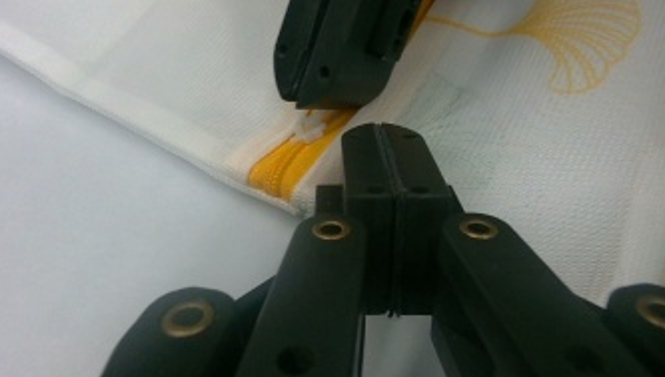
the spot at pixel <306, 76> depth value ... 9.7 centimetres.
est. distance the spot at pixel <306, 76> to the spot at pixel <554, 210> ... 6.4 centimetres.
the spot at pixel <554, 210> vs the spot at pixel <216, 124> nearer camera ... The spot at pixel <554, 210>.
the spot at pixel <164, 282> depth value ... 10.4 centimetres.
the spot at pixel <468, 242>-the spot at pixel <526, 156> closer to camera ... The spot at pixel <468, 242>.
lens-to-spot at pixel <0, 278> distance ... 11.0 centimetres.
